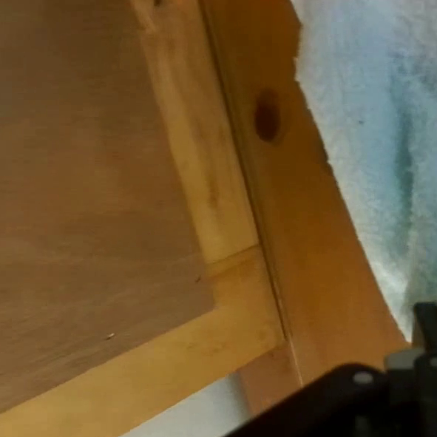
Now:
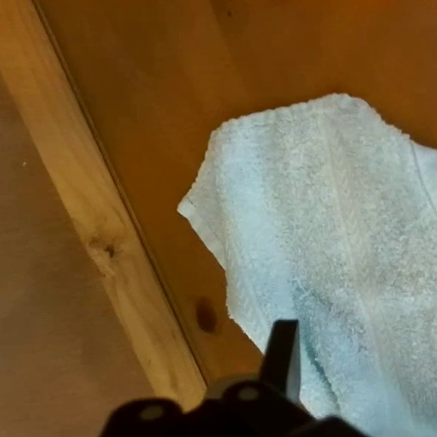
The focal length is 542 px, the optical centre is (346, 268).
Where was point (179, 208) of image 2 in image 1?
out of view
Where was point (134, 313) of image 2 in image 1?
[176, 92]
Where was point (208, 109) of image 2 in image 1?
out of view
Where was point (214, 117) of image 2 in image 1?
out of view
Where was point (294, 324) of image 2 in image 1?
on the gripper
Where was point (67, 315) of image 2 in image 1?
[86, 69]
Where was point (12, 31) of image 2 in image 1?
out of view
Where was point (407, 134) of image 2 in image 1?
out of view
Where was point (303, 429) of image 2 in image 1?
on the gripper
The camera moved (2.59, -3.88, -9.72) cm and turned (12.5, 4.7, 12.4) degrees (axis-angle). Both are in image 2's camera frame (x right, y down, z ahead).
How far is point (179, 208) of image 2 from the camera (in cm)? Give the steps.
In image 1: out of view, so can't triangulate
Depth ~ 36.8 cm
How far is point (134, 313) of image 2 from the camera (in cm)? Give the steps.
In image 1: (176, 92)
Lens distortion: small
Without the rotation = (176, 92) rotated by (-12.5, -4.7, -12.4) degrees = (112, 256)
Disparity in y = 256 - 313 = -57 px
Pixels from centre = 256 - 268 = -12 px
Depth = (focal length * move down - pixels from centre * move ahead) / disparity = (542 * (-3.88) - (-12) * (-9.72)) / (-57) = (-2102.96 - 116.64) / (-57) = -2219.6 / (-57) = 38.9 cm
